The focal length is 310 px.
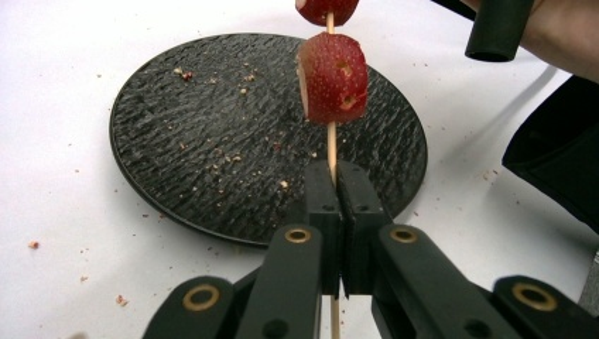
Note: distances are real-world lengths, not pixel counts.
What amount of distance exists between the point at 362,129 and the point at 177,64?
0.149 m

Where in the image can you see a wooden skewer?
[332, 146]

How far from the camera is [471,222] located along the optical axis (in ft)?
0.669

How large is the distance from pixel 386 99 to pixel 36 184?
9.46 inches

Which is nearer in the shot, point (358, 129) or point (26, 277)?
point (26, 277)

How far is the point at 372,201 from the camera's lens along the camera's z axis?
8.2 cm

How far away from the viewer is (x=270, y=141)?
210 millimetres

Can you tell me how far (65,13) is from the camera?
11.31 inches

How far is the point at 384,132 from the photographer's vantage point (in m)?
0.227

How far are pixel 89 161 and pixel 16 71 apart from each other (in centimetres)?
11.5

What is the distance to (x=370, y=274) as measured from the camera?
0.078 meters

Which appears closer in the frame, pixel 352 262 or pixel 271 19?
pixel 352 262

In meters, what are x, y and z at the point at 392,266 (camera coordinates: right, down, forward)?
(0.019, 0.020, 0.064)

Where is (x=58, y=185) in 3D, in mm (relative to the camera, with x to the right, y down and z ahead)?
(-137, 9, 173)

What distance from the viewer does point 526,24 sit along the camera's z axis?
155 millimetres

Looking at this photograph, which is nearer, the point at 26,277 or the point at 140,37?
the point at 26,277

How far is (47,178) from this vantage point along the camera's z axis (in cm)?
17.5

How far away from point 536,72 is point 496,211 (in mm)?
259
